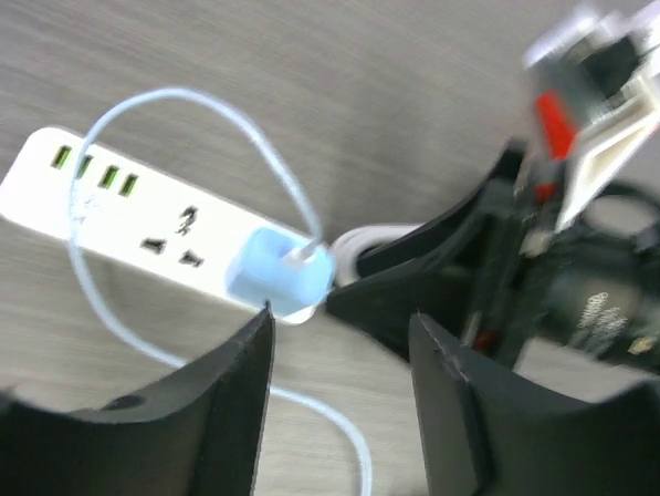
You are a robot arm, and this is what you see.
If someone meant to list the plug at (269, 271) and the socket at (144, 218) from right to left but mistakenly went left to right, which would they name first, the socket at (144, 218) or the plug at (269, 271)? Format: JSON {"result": "the socket"}
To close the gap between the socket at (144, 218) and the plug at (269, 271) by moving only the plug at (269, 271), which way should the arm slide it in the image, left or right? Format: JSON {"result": "left"}
